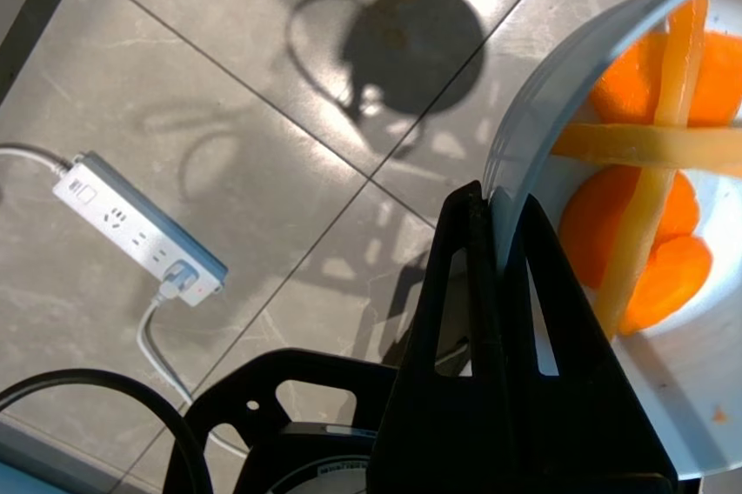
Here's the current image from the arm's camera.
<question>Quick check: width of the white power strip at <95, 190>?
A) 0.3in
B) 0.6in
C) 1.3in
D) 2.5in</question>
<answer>D) 2.5in</answer>
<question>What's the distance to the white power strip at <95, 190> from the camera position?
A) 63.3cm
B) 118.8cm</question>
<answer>A) 63.3cm</answer>
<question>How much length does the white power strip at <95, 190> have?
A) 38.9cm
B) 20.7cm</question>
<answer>B) 20.7cm</answer>
